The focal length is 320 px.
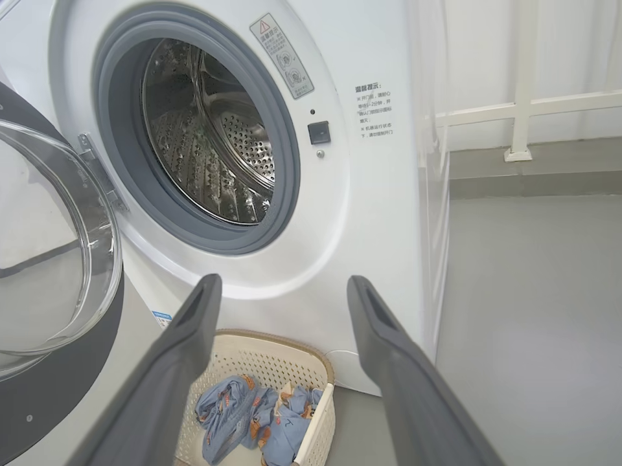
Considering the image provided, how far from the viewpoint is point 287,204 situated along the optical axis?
420 millimetres

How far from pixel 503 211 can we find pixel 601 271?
12.70 inches

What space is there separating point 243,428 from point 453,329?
0.458 metres

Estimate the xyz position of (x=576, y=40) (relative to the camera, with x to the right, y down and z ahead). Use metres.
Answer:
(0.737, -0.537, 0.975)

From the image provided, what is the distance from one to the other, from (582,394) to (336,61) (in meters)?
0.613

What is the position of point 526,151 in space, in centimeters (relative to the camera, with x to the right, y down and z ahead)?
(68.4, -25.8, 111.1)

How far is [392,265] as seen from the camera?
1.276 feet

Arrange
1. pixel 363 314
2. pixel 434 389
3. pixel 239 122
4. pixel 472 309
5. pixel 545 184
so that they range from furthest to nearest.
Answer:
pixel 545 184
pixel 239 122
pixel 472 309
pixel 363 314
pixel 434 389

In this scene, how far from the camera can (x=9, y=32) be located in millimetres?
419

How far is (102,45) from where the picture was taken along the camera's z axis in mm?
405

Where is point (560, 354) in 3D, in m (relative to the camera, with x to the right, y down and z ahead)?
(0.435, 0.213, 0.581)

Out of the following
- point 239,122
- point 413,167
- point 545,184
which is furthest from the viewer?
point 545,184

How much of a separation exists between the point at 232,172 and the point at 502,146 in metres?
0.951

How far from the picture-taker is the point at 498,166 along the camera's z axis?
3.645ft

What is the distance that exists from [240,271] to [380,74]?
36.1 centimetres

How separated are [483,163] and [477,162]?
0.021m

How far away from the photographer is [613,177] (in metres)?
0.946

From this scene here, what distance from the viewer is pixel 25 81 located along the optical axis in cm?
45.7

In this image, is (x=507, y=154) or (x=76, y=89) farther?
(x=507, y=154)

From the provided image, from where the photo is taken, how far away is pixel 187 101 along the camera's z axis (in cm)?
74.9

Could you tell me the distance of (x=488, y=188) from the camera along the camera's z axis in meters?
1.089

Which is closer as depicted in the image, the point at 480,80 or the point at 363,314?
the point at 363,314

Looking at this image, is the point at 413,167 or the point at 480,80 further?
the point at 480,80
